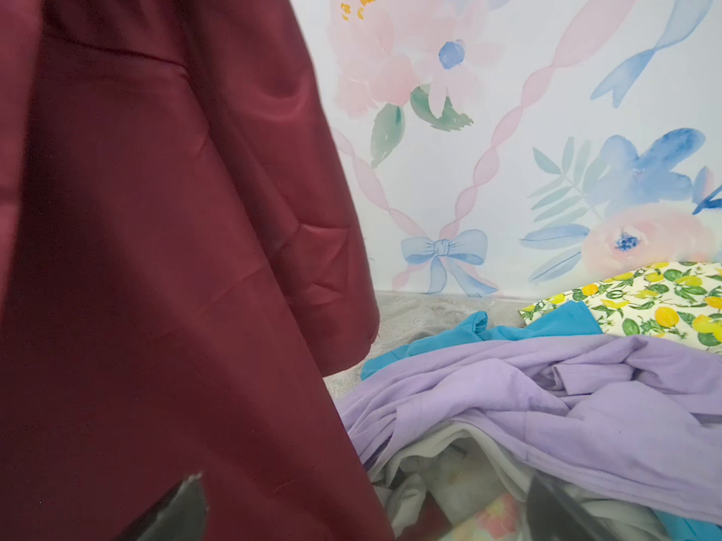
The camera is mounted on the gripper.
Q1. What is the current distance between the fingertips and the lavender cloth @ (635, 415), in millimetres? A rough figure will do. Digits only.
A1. 293

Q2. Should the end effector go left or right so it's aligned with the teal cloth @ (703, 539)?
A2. right

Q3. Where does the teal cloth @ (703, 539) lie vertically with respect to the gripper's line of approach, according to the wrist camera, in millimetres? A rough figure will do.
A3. 162 down

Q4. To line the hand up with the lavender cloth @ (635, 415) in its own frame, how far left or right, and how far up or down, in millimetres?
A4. 224 right, 118 down

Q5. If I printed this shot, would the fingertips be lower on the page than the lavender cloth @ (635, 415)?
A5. yes

